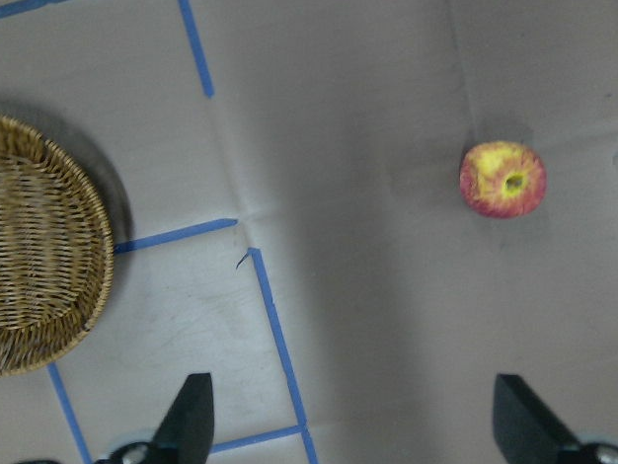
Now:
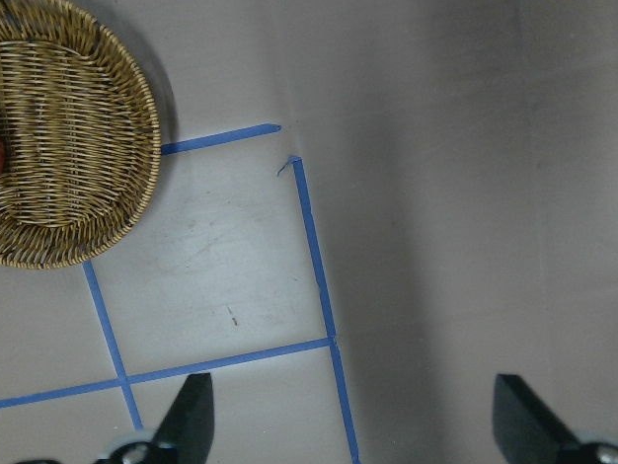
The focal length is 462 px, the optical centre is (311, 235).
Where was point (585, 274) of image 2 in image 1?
[558, 349]
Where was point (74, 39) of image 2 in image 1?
[23, 150]
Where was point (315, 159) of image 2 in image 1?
[273, 250]
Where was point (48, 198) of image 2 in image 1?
[7, 301]
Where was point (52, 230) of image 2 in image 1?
[12, 332]
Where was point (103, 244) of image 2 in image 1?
[62, 347]
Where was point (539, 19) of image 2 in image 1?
[490, 104]
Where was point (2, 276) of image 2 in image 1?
out of view
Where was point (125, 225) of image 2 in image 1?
[83, 329]
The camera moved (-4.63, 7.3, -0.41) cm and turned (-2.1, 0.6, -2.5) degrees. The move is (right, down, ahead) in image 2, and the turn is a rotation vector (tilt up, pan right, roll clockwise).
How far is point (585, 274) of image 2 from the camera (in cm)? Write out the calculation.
Match in image 1: (558, 349)
Lens distortion: small
Without the rotation = (558, 349) rotated by (2.1, -0.6, 2.5) degrees = (545, 341)
Disparity in y = 341 - 274 = 67 px
Pixels from centre = 341 - 235 = 106 px
Depth = (focal length * move down - pixels from centre * move ahead) / disparity = (462 * 7.3 - 106 * (-0.41)) / 67 = (3372.6 - (-43.46)) / 67 = 3416.06 / 67 = 51.0 cm
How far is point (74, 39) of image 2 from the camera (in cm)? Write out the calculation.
Match in image 1: (23, 150)
Lens distortion: small
Without the rotation = (23, 150) rotated by (2.1, -0.6, 2.5) degrees = (18, 119)
Disparity in y = 119 - 39 = 80 px
Pixels from centre = 119 - 235 = -116 px
Depth = (focal length * move down - pixels from centre * move ahead) / disparity = (462 * 7.3 - (-116) * (-0.41)) / 80 = (3372.6 - 47.56) / 80 = 3325.04 / 80 = 41.6 cm
